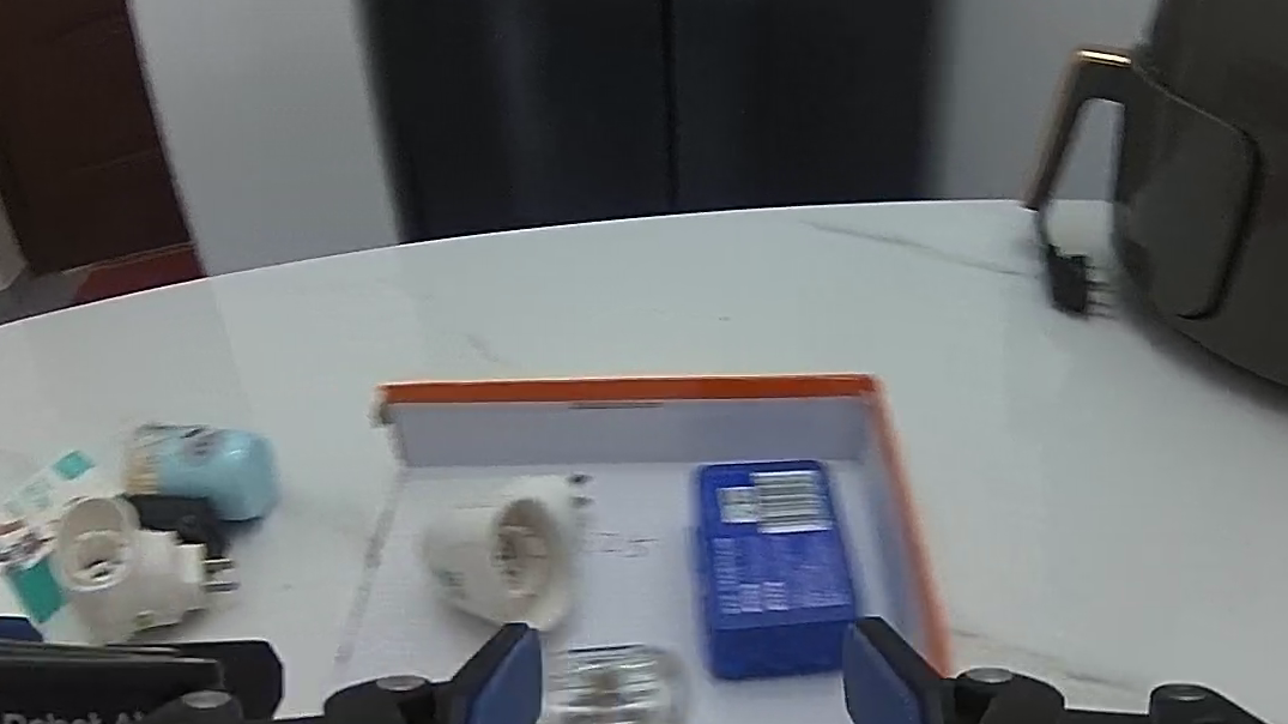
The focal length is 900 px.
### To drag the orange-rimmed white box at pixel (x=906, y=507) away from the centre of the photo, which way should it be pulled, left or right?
right

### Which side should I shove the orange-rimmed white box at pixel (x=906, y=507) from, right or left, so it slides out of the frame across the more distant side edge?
right

